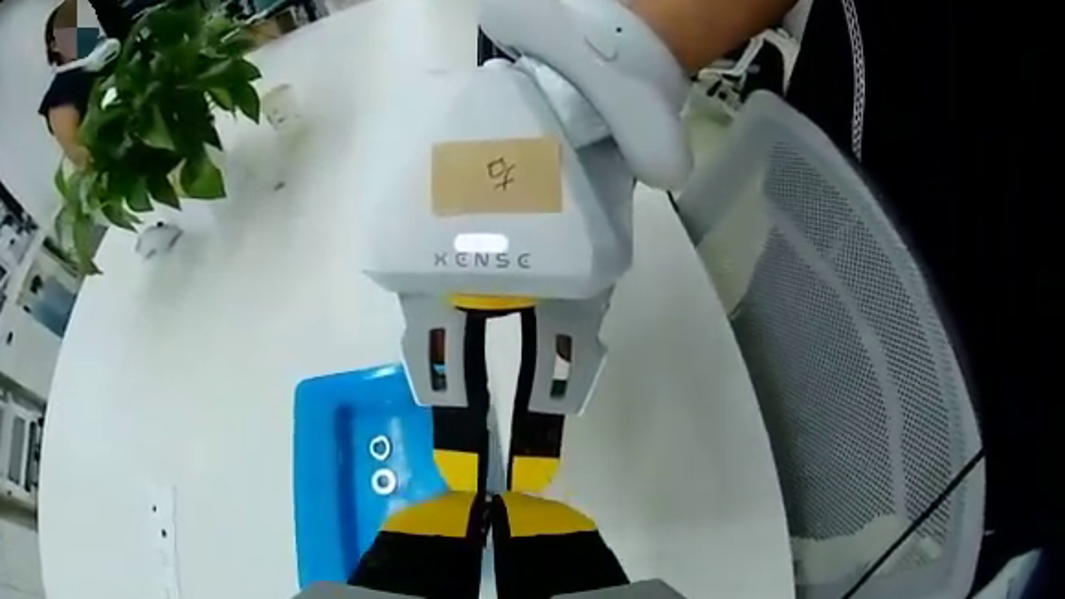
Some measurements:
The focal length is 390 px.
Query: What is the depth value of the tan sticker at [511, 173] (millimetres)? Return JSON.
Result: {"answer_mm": 71}
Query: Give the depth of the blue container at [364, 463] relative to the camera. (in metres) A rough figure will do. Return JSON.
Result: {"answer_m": 0.28}
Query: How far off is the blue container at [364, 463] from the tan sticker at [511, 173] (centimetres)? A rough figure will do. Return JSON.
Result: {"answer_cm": 27}
